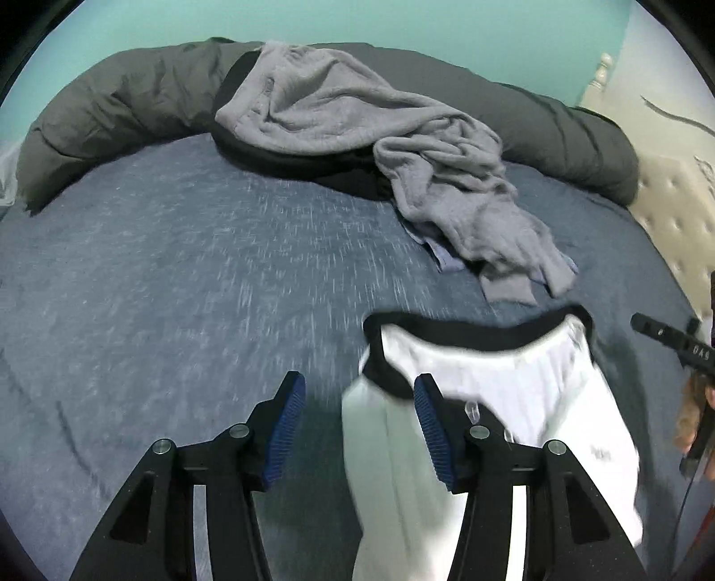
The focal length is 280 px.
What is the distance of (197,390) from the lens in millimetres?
170

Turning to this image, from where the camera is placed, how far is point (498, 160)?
0.887 ft

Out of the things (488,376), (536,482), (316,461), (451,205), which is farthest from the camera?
(451,205)

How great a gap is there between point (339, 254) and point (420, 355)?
0.417 feet

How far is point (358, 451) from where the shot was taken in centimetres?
16.9

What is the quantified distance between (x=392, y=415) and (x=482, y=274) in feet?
0.607

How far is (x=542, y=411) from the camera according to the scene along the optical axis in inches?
7.44

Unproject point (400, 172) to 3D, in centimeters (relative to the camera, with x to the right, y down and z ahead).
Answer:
(4.8, -15.0, 28.8)

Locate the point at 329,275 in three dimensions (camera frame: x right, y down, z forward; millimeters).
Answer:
(-26, -25, 246)

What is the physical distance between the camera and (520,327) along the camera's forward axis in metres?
0.245

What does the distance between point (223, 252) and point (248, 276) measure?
0.143 feet

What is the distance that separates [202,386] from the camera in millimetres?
173

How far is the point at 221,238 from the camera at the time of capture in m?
0.251

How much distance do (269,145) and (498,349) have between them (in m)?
0.332

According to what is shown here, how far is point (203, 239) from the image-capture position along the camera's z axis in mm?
247

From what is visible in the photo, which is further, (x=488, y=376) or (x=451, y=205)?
(x=451, y=205)

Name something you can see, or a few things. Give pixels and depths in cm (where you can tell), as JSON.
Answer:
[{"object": "teal wall", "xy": [402, 22]}, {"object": "tufted cream headboard", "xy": [670, 214]}, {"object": "blue-grey bed sheet", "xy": [178, 267], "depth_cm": 22.4}, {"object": "white garment", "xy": [513, 393], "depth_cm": 20.0}, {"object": "rolled dark grey duvet", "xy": [111, 111]}]

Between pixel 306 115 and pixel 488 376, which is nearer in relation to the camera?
pixel 488 376
